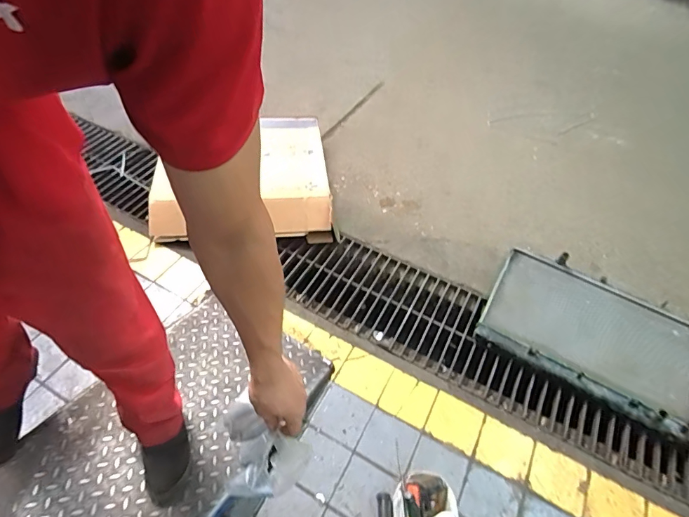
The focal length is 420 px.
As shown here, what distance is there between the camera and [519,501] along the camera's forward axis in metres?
1.05

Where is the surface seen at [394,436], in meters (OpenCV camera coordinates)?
(0.141, 0.507, 1.180)

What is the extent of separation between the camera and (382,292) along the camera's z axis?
64.26 inches

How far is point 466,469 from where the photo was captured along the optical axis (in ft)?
3.67

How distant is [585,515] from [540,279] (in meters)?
0.79

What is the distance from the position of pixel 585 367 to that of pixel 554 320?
0.19 meters

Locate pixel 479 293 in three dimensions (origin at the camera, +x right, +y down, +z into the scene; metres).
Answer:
(0.505, 0.131, 1.583)

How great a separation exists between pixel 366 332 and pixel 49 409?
1010 millimetres

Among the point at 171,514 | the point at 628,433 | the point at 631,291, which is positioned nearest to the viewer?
the point at 171,514

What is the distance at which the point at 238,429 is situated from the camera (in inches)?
27.91

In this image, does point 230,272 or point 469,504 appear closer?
point 230,272

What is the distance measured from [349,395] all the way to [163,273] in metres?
0.82

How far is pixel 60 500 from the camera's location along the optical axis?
899mm

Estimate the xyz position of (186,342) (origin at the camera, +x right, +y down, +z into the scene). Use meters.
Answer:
(-0.499, 0.265, 1.286)

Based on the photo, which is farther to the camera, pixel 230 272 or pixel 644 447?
pixel 644 447

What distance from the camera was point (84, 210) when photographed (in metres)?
0.53

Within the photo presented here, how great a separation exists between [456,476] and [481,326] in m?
0.51

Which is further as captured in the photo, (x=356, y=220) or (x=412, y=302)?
(x=356, y=220)

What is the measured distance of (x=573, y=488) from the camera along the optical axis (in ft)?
3.49

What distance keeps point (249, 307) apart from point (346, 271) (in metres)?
1.25

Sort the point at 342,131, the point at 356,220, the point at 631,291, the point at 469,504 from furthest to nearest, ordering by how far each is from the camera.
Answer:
the point at 342,131, the point at 356,220, the point at 631,291, the point at 469,504

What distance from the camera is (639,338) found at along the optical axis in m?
1.35

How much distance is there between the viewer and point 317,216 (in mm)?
1719
